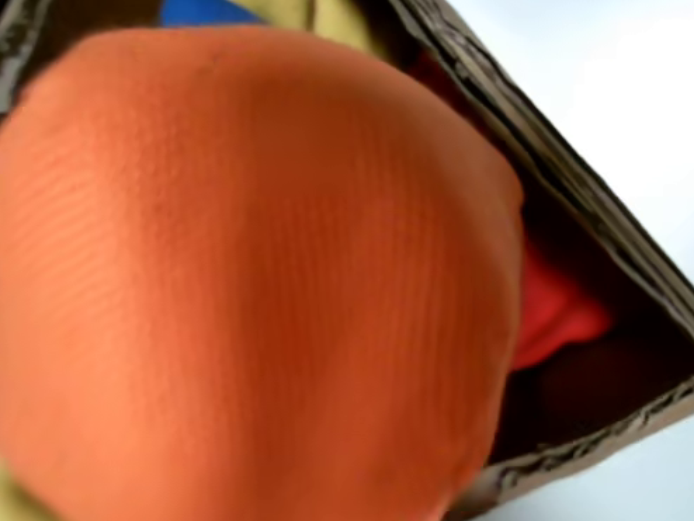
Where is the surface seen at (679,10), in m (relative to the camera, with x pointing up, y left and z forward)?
(0.066, -0.087, 0.129)

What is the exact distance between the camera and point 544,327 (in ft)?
0.42

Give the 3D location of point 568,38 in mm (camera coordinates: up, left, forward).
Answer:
(62, -62, 139)

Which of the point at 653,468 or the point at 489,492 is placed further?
the point at 653,468

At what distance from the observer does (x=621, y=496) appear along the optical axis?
0.16 m

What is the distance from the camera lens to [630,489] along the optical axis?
0.16 meters

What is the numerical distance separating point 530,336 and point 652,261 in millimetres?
55

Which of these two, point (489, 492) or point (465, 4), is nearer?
point (489, 492)

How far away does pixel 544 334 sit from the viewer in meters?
0.13

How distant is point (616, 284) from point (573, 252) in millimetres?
13

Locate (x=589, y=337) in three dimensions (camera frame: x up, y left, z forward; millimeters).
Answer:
(-20, -62, 124)

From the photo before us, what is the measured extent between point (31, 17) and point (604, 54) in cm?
15.6

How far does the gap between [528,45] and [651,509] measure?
0.15 metres

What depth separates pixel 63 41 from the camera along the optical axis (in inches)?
5.38

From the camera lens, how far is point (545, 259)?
12.6 cm

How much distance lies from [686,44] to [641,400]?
101 mm

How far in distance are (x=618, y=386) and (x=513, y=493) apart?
29 millimetres

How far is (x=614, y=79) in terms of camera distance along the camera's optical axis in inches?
5.40

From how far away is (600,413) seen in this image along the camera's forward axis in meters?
0.09

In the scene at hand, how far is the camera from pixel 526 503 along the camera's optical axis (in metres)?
0.17
